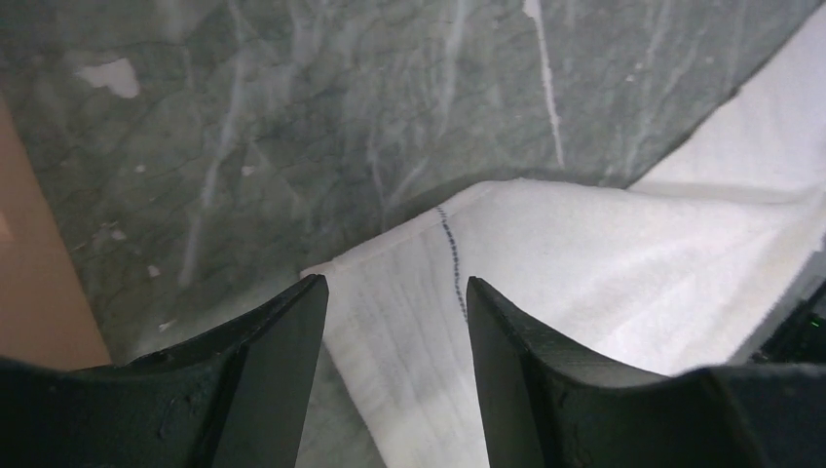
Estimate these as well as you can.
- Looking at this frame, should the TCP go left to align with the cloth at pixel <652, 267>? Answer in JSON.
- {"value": false}
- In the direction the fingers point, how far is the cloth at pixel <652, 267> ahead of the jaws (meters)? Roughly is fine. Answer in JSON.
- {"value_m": 0.09}
